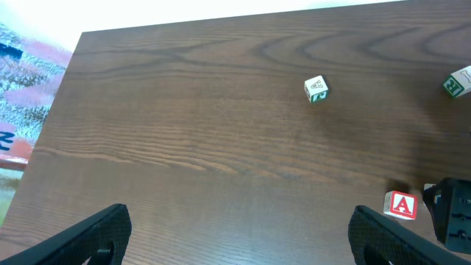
- To close the gap between the block at (399, 208) and the cube at (316, 88) by moving only the block at (399, 208), which way should the arm slide it in the image, left or right?
= left
- Scanning this photo from top to bottom, which do you reach first, the cube at (316, 88) or the block at (399, 208)?
= the cube
- If the image were flipped so that up becomes down, which side of the cube at (316, 88) would the block at (399, 208) be on, left or right?
= right
- If objects were handed over in order from the top of the image to the bottom, which of the cube at (316, 88) or the block at (399, 208) would be handed over last?
= the block
